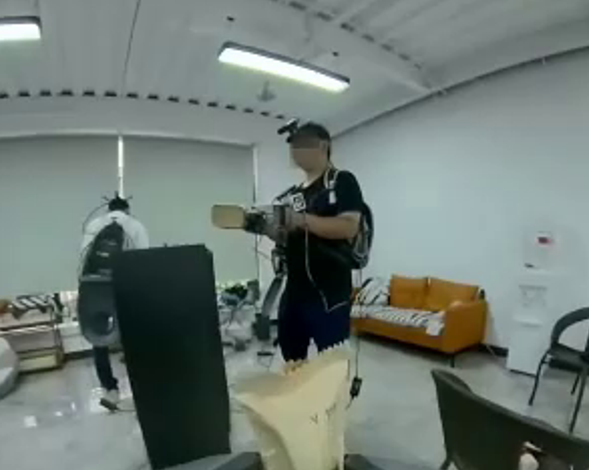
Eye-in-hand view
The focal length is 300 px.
> Calculate the distance from the point at <493, 131> to the point at <187, 33>. Report lengths in m. Reply in plain English.
As the crow flies, the point at <493, 131> to the point at <187, 33> is 2.77 m.
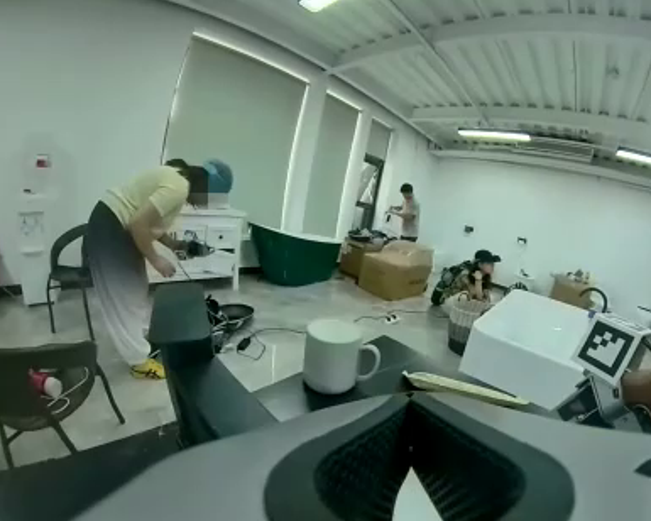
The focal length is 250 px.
> Calculate the distance from the point at <388, 325> to the point at <634, 359>. Report lengths in m. Reply in plain English.
As the crow flies, the point at <388, 325> to the point at <634, 359> is 2.23 m.
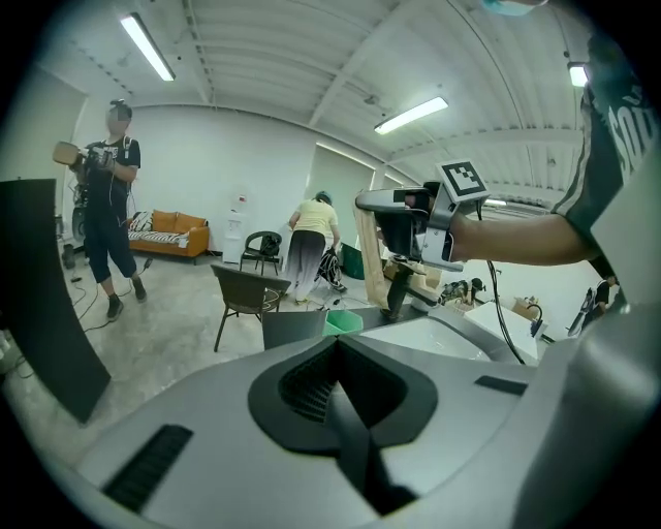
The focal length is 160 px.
> Calculate the distance from the point at <223, 153> to the point at <220, 196>. Report lengths in m. Reply in plain English.
As the crow flies, the point at <223, 153> to the point at <220, 196> is 0.76 m.
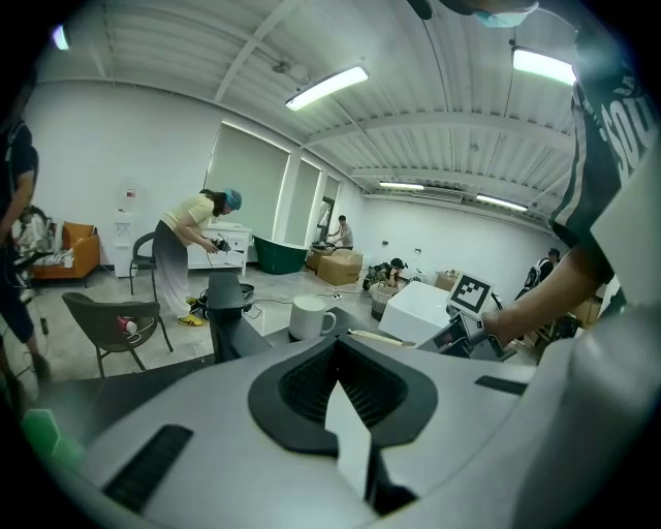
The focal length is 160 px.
> Calculate the distance from the point at <298, 201> to the point at <196, 339>. Report lengths in m. Reply in plain English.
As the crow flies, the point at <298, 201> to the point at <196, 339> is 3.37 m.
